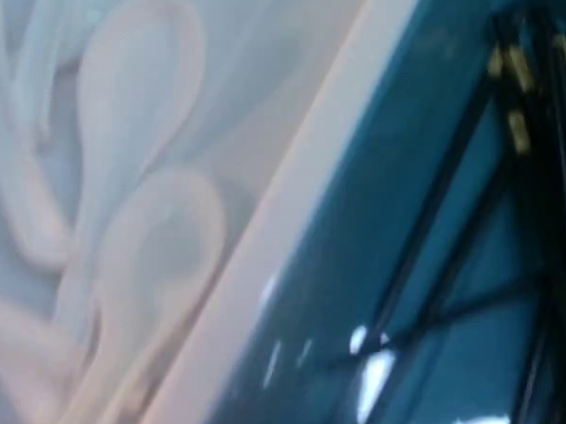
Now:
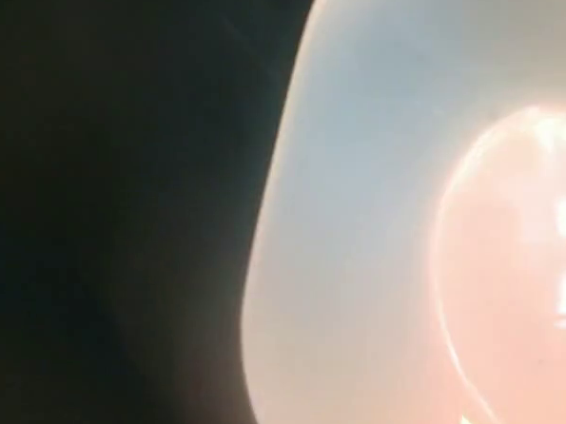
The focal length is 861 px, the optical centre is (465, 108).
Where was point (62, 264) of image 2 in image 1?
out of view
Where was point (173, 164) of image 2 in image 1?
out of view
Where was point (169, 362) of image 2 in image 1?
out of view
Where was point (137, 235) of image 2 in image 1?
out of view
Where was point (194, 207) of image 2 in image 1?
out of view
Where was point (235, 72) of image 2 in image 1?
out of view
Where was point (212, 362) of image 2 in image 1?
out of view
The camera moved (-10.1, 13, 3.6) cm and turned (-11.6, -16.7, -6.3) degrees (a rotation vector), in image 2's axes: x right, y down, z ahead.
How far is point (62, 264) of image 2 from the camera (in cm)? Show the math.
Match in image 1: out of view, so can't triangulate
Depth by eye: about 29.2 cm
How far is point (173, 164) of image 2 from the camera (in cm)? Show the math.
Match in image 1: out of view, so can't triangulate
Depth by eye: about 29.2 cm
